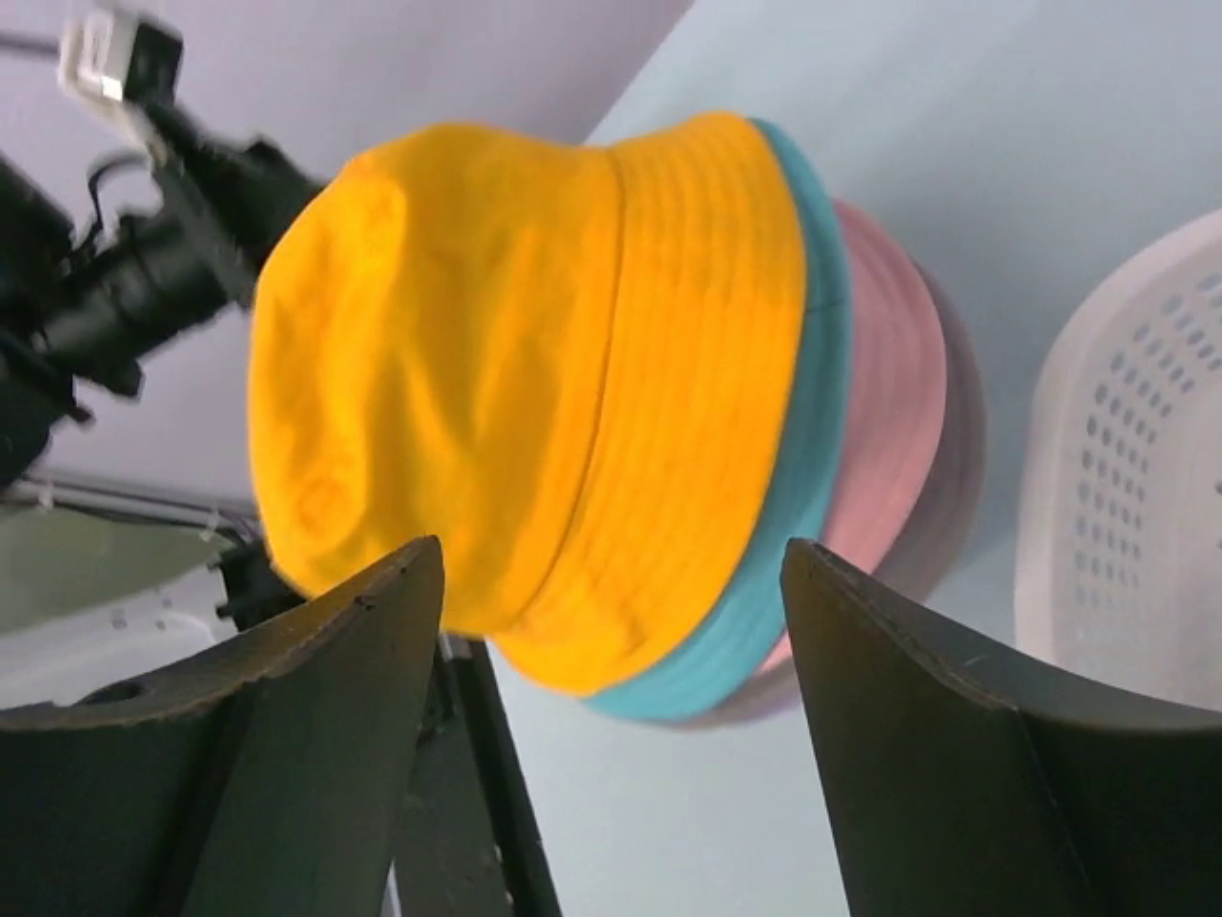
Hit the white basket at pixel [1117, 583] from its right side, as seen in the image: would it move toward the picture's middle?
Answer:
yes
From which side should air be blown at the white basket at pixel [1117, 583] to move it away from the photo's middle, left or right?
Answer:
left
